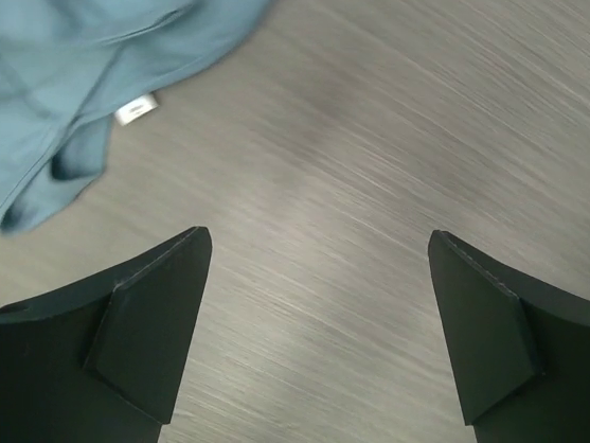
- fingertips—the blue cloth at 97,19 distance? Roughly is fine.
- My estimate: 24 cm.
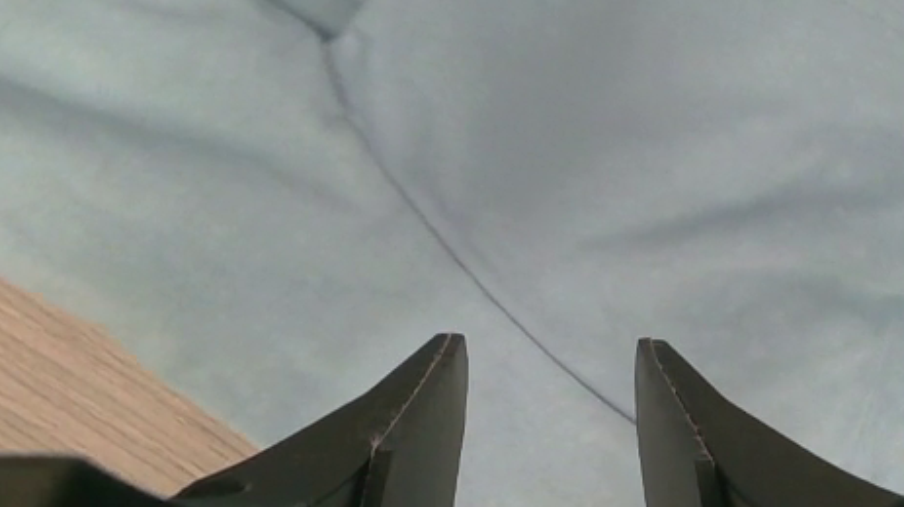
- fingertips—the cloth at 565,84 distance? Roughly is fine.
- My estimate: 12 cm.
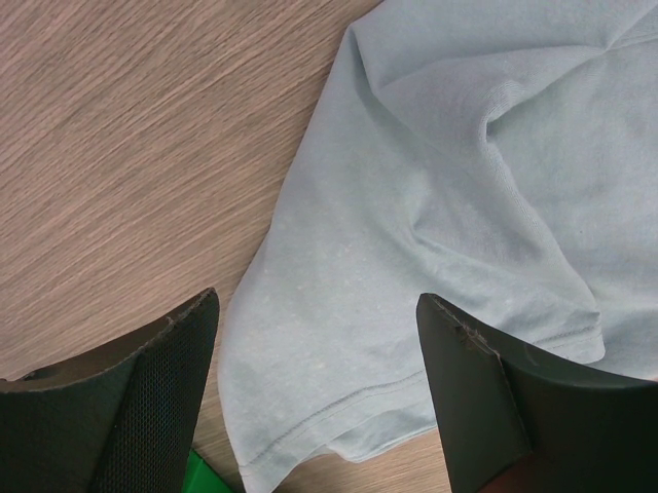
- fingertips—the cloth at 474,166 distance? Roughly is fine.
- My estimate: 8 cm.
